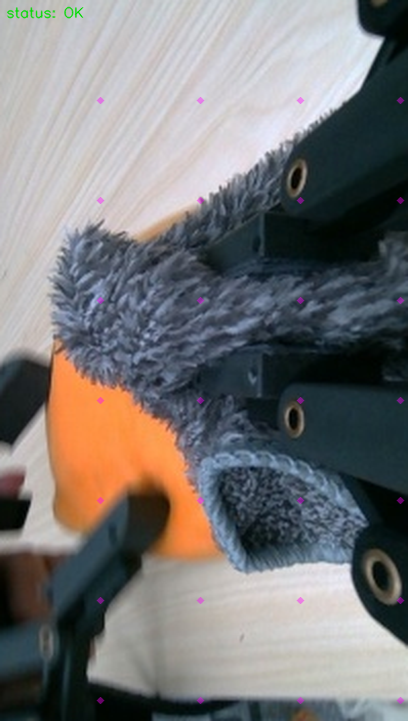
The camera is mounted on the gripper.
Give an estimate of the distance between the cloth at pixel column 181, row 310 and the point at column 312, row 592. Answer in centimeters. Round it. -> Close to 18 cm.
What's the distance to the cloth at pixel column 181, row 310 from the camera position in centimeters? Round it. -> Depth: 8 cm.
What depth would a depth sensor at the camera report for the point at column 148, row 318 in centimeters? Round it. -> 9 cm.
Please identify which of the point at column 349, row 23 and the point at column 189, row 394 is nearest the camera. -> The point at column 189, row 394.
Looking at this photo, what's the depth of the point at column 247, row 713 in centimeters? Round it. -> Roughly 124 cm from the viewpoint.
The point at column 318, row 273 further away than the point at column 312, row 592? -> No
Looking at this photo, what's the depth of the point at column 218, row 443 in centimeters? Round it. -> The camera is 9 cm from the point at column 218, row 443.
